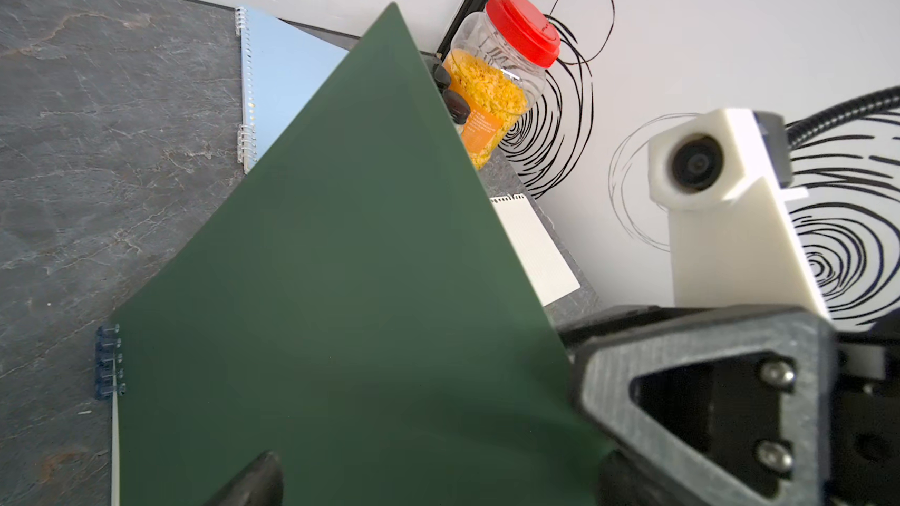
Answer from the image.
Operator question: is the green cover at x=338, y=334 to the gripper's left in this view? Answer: Yes.
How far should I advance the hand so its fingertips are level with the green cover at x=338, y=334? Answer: 1.8 inches.
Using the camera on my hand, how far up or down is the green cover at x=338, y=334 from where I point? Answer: 0.2 inches up.
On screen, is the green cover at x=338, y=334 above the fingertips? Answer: Yes.
